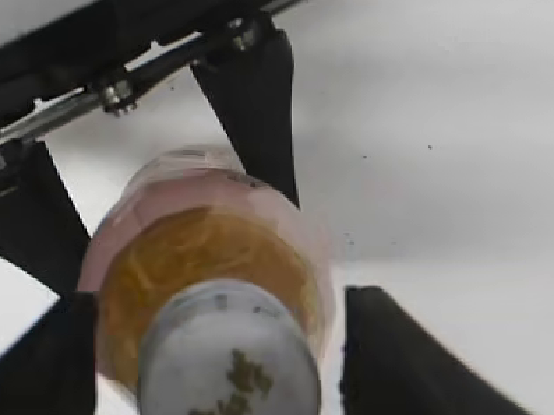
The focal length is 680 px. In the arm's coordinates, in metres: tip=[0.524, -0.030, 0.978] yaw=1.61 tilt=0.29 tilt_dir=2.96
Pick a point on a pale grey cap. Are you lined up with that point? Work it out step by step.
Pale grey cap: at (228, 384)
Where the gripper would land: (224, 341)
Gap right in the picture ≈ -0.001 m
Gap up in the picture ≈ -0.002 m
Picture right, in the arm's axes = (cos(yaw), sin(yaw)) = (cos(1.61), sin(1.61)) = (-0.039, 0.999)
Picture up, in the arm's axes = (-sin(yaw), cos(yaw)) = (-0.999, -0.039)
Move = gap right × picture right + gap up × picture up = -0.001 × (-0.039, 0.999) + (-0.002) × (-0.999, -0.039) = (0.002, -0.001) m
Goal = tip + move = (0.524, -0.030) + (0.002, -0.001) = (0.526, -0.031) m
Distance to move = √(0.002² + (-0.001)²) = 0.002 m
Lined up (within 0.02 m)? 0.002 < 0.02, so yes
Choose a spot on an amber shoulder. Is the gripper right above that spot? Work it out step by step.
Amber shoulder: at (186, 259)
Where the gripper would land: (224, 341)
Gap right in the picture ≈ -0.007 m
Gap up in the picture ≈ 0.009 m
Picture right, in the arm's axes = (cos(yaw), sin(yaw)) = (cos(1.61), sin(1.61)) = (-0.039, 0.999)
Picture up, in the arm's axes = (-sin(yaw), cos(yaw)) = (-0.999, -0.039)
Move = gap right × picture right + gap up × picture up = -0.007 × (-0.039, 0.999) + 0.009 × (-0.999, -0.039) = (-0.009, -0.007) m
Goal = tip + move = (0.524, -0.030) + (-0.009, -0.007) = (0.515, -0.037) m
Distance to move = √((-0.009)² + (-0.007)²) = 0.011 m
Lined up (within 0.02 m)? 0.011 < 0.02, so yes
